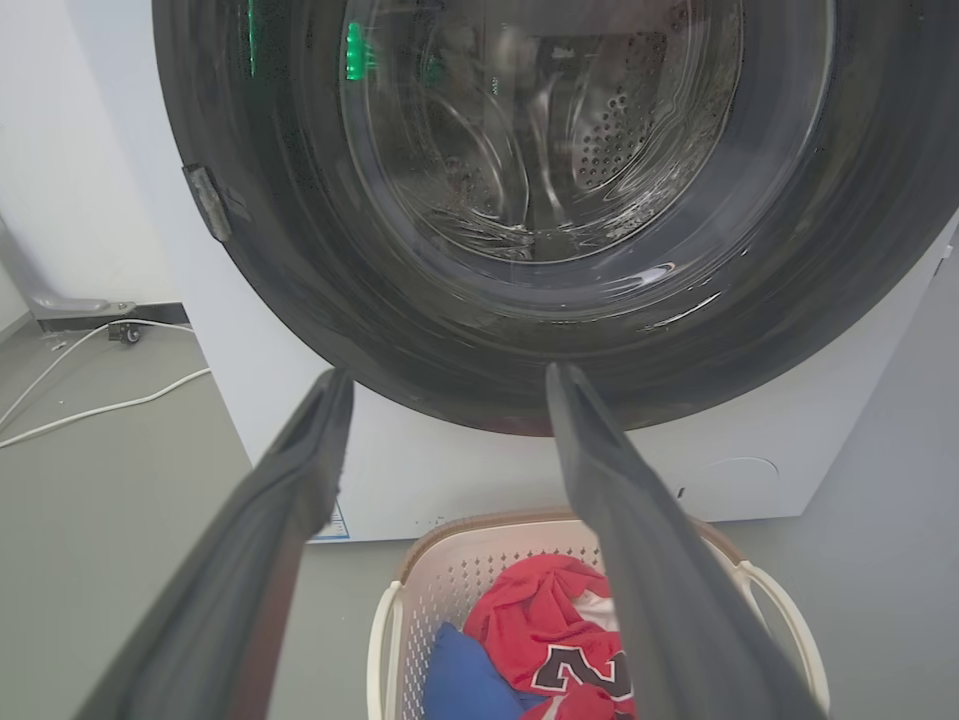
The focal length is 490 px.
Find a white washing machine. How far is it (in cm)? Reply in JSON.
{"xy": [457, 471], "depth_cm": 49.9}
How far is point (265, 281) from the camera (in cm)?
33.7
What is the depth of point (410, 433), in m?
0.467
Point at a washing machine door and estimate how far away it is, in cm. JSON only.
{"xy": [478, 339], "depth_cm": 37.8}
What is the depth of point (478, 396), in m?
0.391
